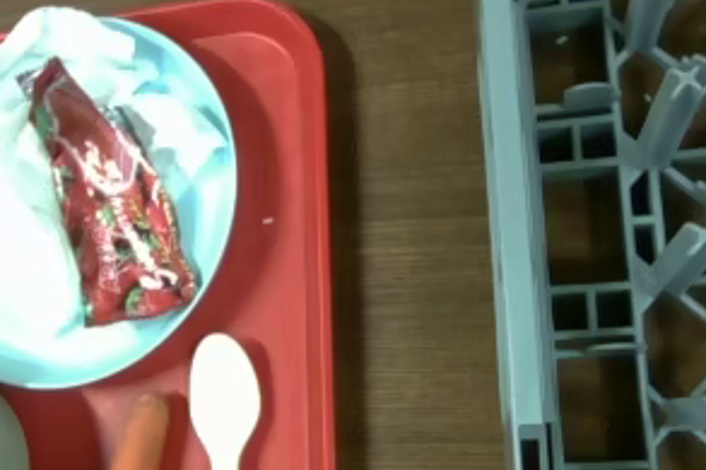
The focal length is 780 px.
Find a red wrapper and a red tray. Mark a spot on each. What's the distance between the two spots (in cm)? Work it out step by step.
Red wrapper: pixel (119, 208), depth ≈ 37.0 cm
Red tray: pixel (242, 34), depth ≈ 39.0 cm
Difference across the image ≈ 10.5 cm
Depth difference = 39.0 - 37.0 = 2.0 cm
Total distance = sqrt(difference across the image^2 + depth difference^2) = sqrt(10.5^2 + 2.0^2) = 10.7 cm
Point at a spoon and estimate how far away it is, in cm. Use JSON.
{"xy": [225, 389], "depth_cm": 35.4}
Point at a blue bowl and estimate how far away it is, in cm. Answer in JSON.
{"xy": [80, 355], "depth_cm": 37.7}
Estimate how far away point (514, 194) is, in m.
0.25
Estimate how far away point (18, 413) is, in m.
0.39
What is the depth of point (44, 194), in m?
0.37
